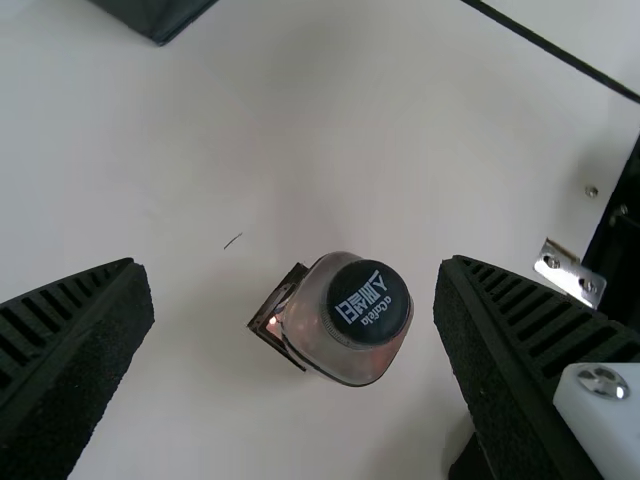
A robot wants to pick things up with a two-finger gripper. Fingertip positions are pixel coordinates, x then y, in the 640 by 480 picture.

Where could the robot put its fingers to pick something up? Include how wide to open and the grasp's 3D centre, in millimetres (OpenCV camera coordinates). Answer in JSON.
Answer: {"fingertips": [[283, 351], [411, 287]], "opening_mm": 73, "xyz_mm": [15, 42, 194]}

